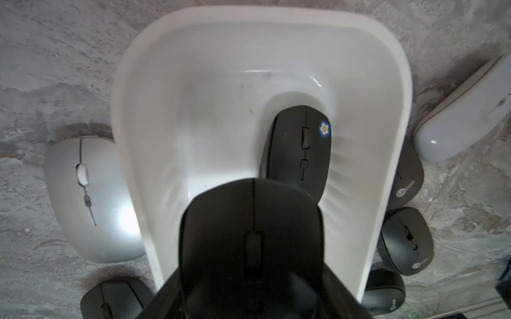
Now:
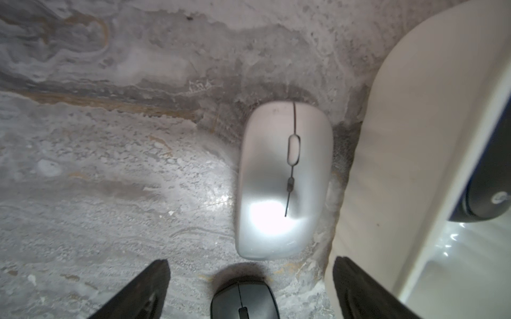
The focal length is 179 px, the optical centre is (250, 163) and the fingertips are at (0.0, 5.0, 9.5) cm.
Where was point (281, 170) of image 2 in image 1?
[77, 191]
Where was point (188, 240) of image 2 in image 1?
[51, 250]
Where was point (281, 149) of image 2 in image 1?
[72, 175]
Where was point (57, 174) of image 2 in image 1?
out of view
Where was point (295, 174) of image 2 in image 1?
[88, 193]
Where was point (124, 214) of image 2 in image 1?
out of view
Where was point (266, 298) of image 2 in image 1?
[129, 294]
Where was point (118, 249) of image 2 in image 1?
out of view
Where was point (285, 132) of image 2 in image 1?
[73, 162]
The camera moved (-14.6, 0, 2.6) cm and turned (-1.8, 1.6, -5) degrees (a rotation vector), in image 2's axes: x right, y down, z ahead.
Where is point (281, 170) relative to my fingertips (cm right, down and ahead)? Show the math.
Match in image 1: (77, 191)
Lens distortion: small
With the camera's turn undone = (77, 191) rotated by (1.8, -1.6, 5) degrees = (66, 170)
Disparity in x = 66 - 281 = -215 px
Pixels from centre = 66 - 250 = -184 px
Depth = (focal length * move right - pixels from centre * move ahead) / disparity = (179 * (-14.6) - (-184) * 2.6) / (-215) = (-2613.4 - (-478.4)) / (-215) = -2135 / (-215) = 9.9 cm
Right of the camera = (x - centre x) * depth / focal length = (281 - 250) * 9.9 / 179 = 1.7 cm
Down from the camera = (y - centre y) * depth / focal length = (170 - 163) * 9.9 / 179 = 0.4 cm
Offset = (right, down, depth) - fingertips = (1.7, 0.4, 9.9) - (0.0, 5.0, 9.5) = (1.7, -4.6, 0.4) cm
Between the fingers? no
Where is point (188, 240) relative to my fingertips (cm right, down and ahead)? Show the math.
Match in image 1: (51, 250)
Lens distortion: small
With the camera's turn undone = (51, 250) rotated by (1.8, -1.6, 5) degrees = (35, 228)
Disparity in x = 35 - 188 = -153 px
Pixels from centre = 35 - 250 = -215 px
Depth = (focal length * move right - pixels from centre * move ahead) / disparity = (179 * (-14.6) - (-215) * 2.6) / (-153) = (-2613.4 - (-559)) / (-153) = -2054.4 / (-153) = 13.4 cm
Right of the camera ≈ -4.7 cm
Down from the camera ≈ 5.4 cm
Offset = (right, down, depth) - fingertips = (-4.7, 5.4, 13.4) - (0.0, 5.0, 9.5) = (-4.7, 0.4, 3.9) cm
Between the fingers? no
